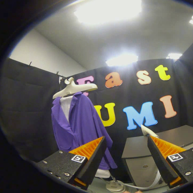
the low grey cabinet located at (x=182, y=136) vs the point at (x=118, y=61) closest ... The low grey cabinet located at (x=182, y=136)
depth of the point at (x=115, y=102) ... 0.981 m
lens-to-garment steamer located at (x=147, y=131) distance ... 0.504 m
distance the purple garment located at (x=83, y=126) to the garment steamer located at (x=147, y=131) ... 0.443 m
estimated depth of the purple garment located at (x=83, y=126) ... 0.468 m
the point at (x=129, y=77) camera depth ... 1.005 m
